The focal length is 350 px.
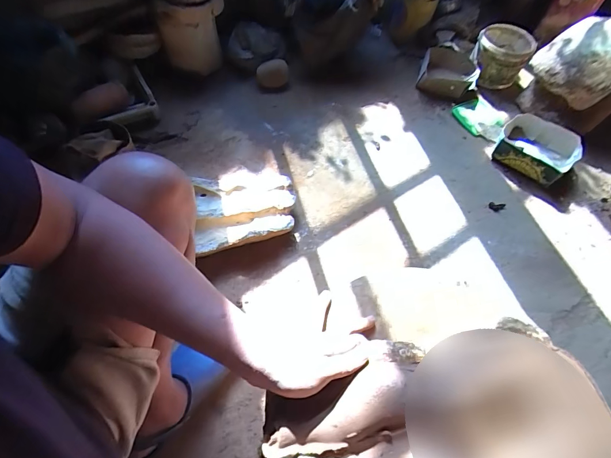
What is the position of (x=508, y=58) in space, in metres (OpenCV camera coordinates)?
(0.649, -0.548, 1.096)

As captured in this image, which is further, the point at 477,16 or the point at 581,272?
the point at 477,16

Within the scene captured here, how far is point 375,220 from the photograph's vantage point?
0.91 m

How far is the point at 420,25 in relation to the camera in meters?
1.30

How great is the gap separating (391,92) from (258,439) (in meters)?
1.06

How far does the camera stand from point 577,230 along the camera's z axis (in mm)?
922

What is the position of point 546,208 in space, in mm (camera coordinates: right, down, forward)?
(656, -58, 951)

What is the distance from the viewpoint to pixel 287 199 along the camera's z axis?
0.87 metres

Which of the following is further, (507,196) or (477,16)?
(477,16)

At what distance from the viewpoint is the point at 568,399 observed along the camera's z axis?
0.37m

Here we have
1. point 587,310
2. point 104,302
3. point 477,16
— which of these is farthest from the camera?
point 477,16

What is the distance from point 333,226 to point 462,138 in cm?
52.7

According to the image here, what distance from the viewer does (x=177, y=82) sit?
120.8 cm

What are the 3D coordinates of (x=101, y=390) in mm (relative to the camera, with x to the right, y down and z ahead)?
(-233, 183, 399)

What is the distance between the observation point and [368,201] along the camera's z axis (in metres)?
0.94

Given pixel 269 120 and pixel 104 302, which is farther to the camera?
pixel 269 120

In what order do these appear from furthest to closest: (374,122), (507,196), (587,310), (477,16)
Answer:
(477,16) > (374,122) > (507,196) > (587,310)

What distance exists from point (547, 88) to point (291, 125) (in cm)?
77.4

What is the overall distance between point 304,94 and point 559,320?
95.8cm

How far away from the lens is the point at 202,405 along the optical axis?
2.227 ft

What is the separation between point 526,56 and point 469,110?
23.9cm

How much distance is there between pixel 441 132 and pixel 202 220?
77.7 cm

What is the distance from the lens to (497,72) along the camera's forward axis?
1.13m
